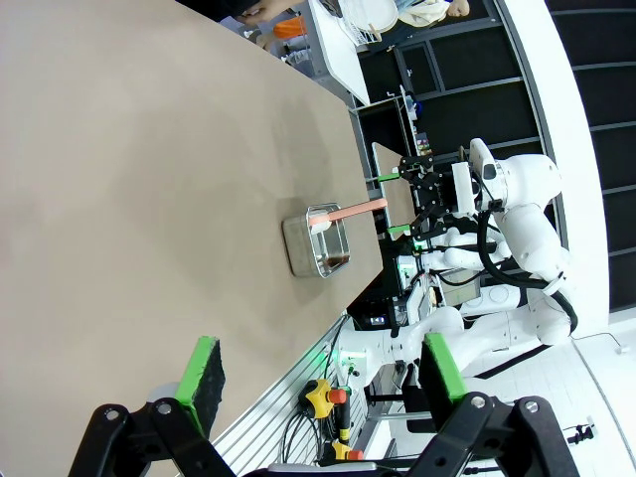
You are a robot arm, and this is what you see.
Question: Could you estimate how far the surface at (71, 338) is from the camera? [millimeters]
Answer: About 245 millimeters from the camera.

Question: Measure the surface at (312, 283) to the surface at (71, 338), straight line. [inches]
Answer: About 19.3 inches apart.

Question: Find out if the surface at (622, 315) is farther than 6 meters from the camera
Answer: No.

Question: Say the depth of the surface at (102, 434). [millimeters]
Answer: I'd say 78 millimeters.

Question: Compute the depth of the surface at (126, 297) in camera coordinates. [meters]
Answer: 0.310 meters or so.

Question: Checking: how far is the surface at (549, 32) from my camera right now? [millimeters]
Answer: 3432 millimeters from the camera.

